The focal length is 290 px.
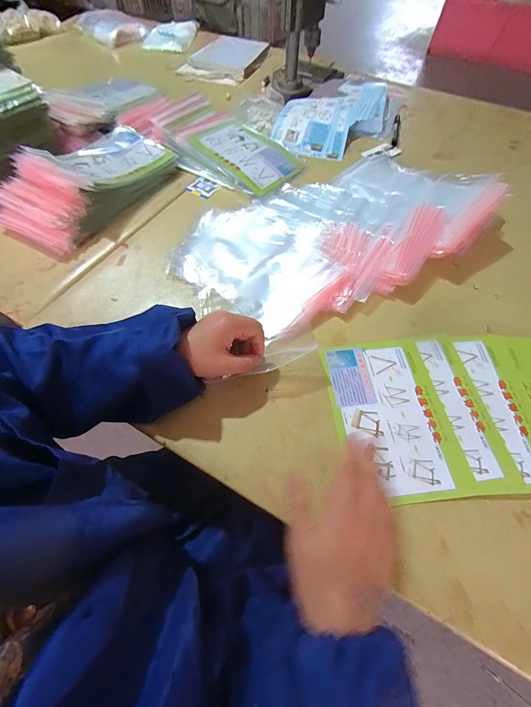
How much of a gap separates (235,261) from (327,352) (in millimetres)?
214

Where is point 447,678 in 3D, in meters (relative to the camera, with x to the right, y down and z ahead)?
(0.483, 0.861, 0.757)

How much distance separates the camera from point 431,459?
0.344 meters

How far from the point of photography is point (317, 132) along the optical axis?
2.185 ft

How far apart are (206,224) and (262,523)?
0.529 metres

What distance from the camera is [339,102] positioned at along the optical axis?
0.702 metres

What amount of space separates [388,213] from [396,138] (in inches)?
12.71

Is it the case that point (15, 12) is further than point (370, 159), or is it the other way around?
point (15, 12)

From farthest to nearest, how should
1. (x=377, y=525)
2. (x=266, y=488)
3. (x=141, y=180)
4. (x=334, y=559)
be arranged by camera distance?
(x=141, y=180)
(x=266, y=488)
(x=377, y=525)
(x=334, y=559)

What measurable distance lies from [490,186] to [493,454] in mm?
439

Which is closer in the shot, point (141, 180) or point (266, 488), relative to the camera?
point (266, 488)

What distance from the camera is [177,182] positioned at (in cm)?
59.6

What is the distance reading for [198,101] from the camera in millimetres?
642

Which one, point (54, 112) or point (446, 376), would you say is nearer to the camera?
point (446, 376)

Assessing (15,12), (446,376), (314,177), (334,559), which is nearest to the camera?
(334,559)

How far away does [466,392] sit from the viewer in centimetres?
37.9

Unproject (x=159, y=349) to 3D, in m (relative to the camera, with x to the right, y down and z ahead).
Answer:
(-0.111, -0.004, 0.301)

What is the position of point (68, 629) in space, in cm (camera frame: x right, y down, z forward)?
(-11.8, 16.5, 17.0)

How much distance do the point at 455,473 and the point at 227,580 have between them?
32.6 cm

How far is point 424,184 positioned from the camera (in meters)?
0.549

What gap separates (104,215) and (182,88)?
56.0 centimetres

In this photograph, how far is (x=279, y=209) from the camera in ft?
1.792

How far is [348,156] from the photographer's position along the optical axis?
0.653m
